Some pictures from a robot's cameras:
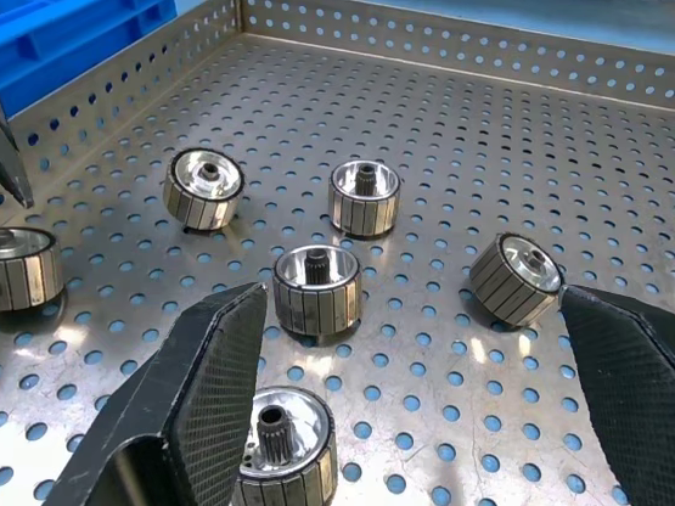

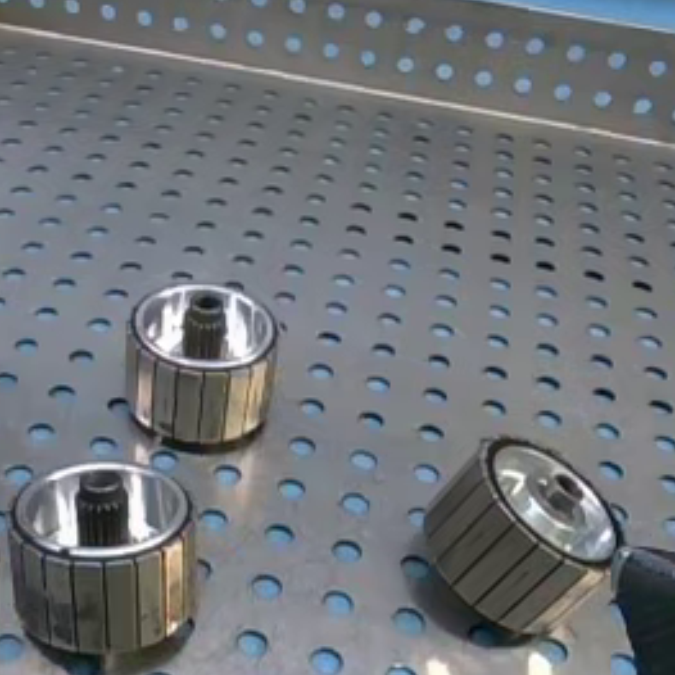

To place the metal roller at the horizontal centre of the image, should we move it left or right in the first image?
left

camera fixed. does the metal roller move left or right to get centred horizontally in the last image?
left

